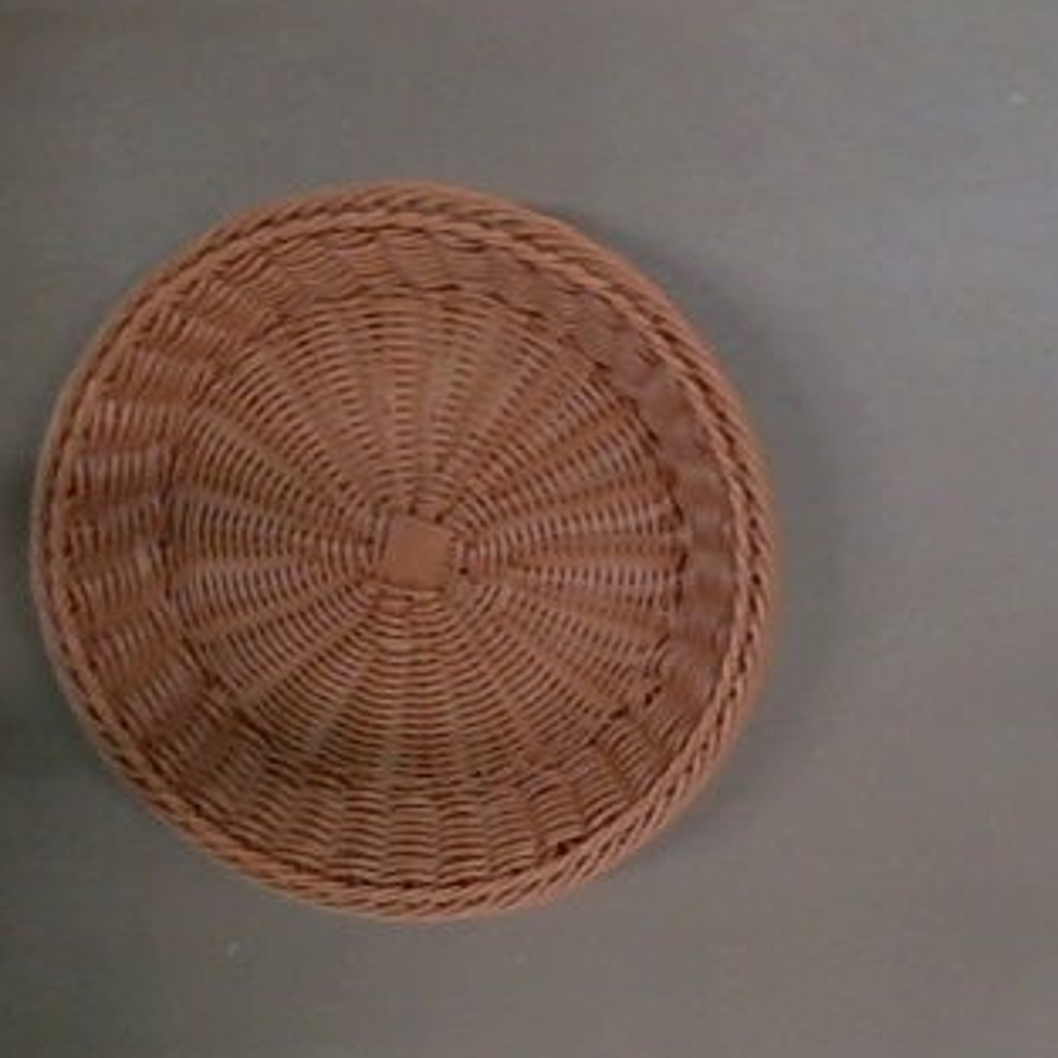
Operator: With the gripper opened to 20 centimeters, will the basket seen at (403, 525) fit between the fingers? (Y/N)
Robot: N.
